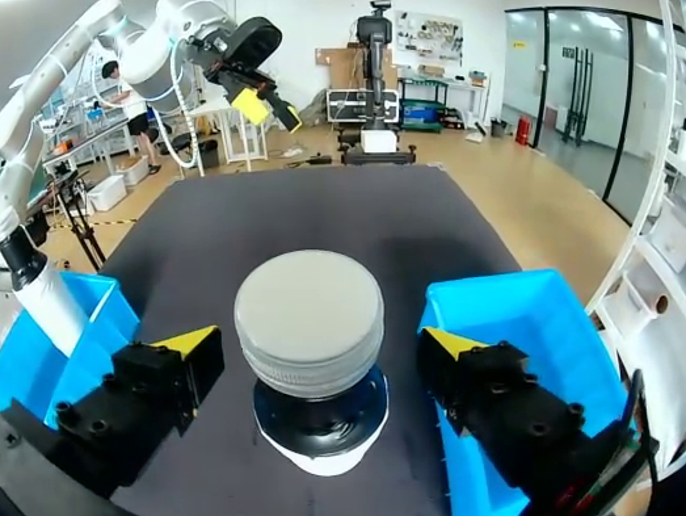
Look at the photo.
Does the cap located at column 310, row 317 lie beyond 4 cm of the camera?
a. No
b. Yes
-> b
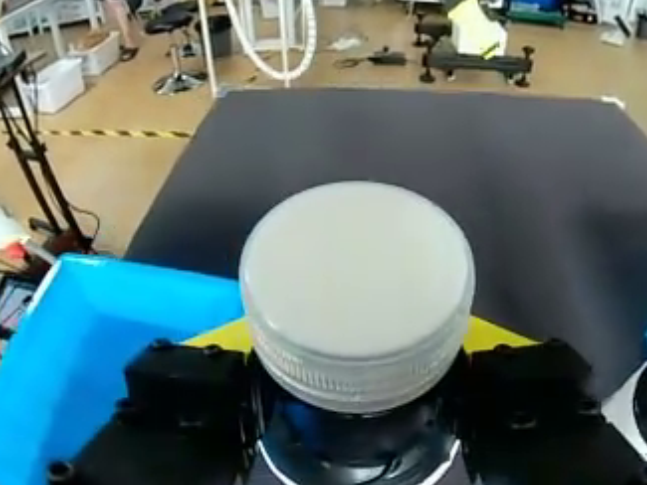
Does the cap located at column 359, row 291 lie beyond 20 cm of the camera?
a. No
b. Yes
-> a
